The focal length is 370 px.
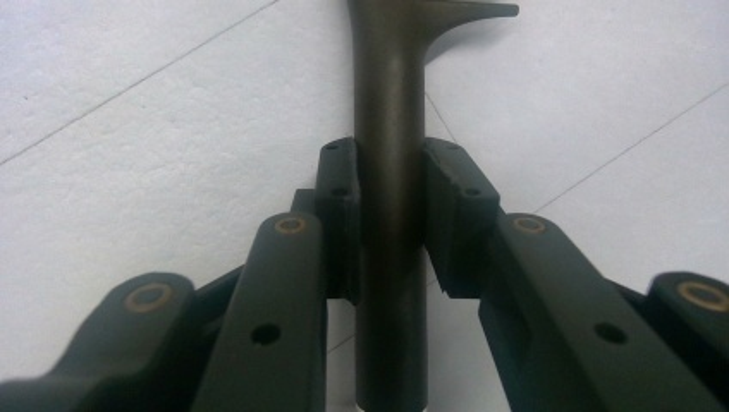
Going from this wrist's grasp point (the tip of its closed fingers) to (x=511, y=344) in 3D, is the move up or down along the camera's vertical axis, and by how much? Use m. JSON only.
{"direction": "down", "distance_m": 0.031}

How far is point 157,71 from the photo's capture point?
4.06 inches

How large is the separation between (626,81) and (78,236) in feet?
0.55

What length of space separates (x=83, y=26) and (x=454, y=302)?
131 millimetres

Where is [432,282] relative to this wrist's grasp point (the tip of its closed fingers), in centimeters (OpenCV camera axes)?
(1.5, 2.7, 0.3)

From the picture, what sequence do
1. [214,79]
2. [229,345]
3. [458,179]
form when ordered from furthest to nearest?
[214,79] > [458,179] > [229,345]

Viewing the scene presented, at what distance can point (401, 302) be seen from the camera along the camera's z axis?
9.3cm

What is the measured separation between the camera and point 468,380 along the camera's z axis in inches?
4.48

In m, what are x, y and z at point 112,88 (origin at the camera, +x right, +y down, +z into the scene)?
(-0.070, -0.033, 0.102)

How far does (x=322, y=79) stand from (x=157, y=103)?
46 millimetres

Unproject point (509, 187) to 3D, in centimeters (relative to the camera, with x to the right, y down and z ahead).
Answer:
(4.4, -0.6, 11.3)

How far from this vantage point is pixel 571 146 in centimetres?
11.4

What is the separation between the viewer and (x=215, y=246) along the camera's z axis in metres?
0.11

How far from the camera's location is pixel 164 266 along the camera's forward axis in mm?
105

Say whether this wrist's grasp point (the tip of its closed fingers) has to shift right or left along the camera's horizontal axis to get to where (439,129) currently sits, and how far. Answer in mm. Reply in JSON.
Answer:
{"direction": "right", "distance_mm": 17}

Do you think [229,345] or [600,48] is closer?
[229,345]

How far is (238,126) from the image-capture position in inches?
4.15

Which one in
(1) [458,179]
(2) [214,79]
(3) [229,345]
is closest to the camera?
(3) [229,345]

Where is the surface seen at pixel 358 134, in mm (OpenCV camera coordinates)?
(-2, -18, 94)

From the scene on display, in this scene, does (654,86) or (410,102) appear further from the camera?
(654,86)

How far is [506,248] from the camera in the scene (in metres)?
0.07

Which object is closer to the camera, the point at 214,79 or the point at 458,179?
the point at 458,179

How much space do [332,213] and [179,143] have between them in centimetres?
5.5

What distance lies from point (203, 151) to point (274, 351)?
0.07 m

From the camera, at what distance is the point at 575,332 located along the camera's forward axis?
0.05 meters

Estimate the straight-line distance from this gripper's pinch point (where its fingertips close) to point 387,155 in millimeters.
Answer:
19
